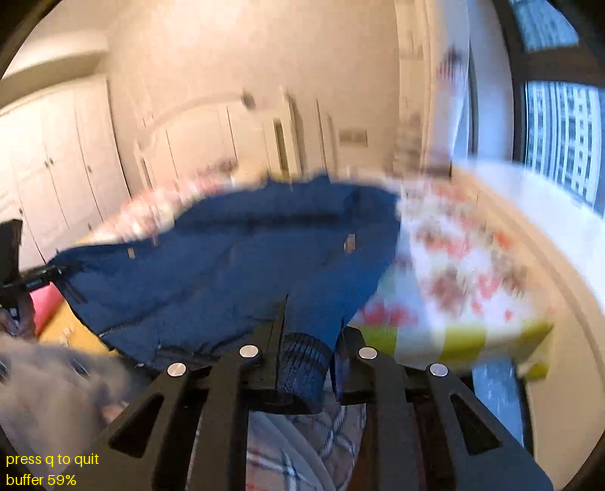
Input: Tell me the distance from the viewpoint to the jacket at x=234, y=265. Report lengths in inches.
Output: 7.7 inches
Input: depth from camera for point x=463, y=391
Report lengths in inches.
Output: 1.9 inches
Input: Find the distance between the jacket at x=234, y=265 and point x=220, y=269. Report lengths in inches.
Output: 0.6 inches
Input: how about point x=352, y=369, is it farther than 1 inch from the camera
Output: yep
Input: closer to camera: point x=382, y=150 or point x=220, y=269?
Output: point x=220, y=269
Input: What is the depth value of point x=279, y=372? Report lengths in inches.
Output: 2.6 inches
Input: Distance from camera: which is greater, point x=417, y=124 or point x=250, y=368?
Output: point x=417, y=124
